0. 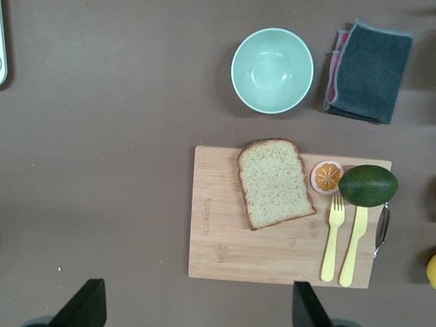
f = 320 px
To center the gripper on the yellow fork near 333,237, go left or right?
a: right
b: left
a
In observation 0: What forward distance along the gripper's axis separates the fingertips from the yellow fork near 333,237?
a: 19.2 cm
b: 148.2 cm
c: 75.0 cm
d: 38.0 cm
d
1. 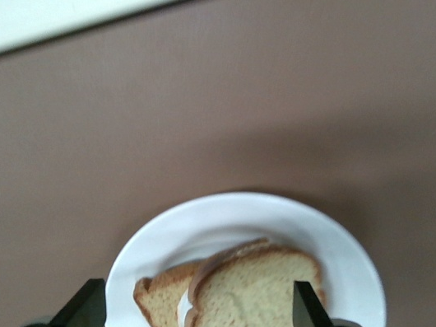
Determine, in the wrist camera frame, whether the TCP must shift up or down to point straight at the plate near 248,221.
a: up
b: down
a
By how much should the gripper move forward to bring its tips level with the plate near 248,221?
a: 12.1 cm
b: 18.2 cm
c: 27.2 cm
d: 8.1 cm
d
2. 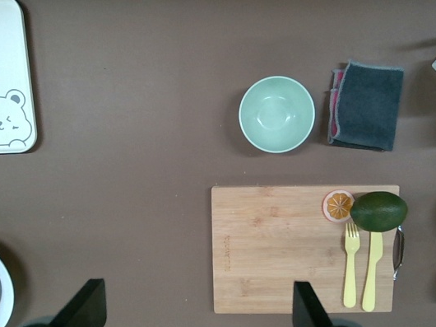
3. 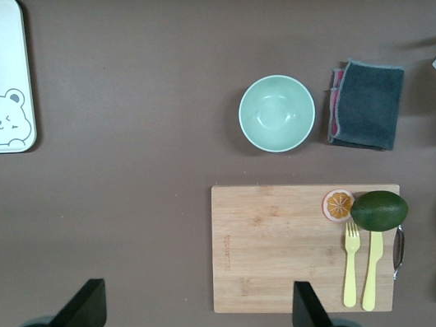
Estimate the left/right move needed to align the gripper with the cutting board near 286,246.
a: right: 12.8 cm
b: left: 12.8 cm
a
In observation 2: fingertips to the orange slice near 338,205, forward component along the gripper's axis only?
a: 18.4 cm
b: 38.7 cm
b
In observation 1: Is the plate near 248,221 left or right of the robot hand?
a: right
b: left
a
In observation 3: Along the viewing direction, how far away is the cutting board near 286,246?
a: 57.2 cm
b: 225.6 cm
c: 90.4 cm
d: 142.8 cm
a
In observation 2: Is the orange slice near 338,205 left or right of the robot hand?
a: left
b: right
b
